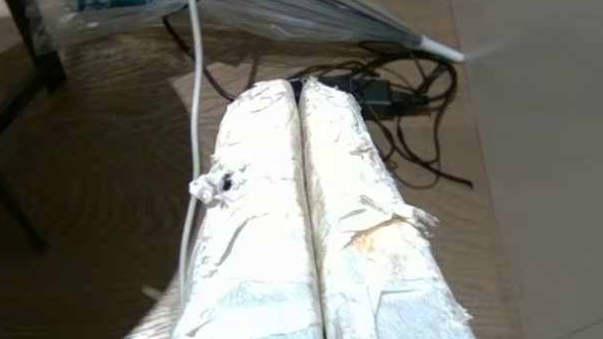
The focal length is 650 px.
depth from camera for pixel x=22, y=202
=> Estimated at 77.9 cm.
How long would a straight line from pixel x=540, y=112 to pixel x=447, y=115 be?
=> They're about 20.4 cm apart.
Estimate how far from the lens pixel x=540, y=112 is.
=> The camera is 65.1 cm from pixel x=540, y=112.
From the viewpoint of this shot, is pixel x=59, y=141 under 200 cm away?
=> yes
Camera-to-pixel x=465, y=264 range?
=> Pixel x=465, y=264 sits about 77.5 cm away.
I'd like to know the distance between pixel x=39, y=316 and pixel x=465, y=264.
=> About 49.4 cm, straight-line.
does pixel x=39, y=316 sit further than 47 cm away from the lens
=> yes
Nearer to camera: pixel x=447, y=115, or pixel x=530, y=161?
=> It looks like pixel x=530, y=161 is nearer.
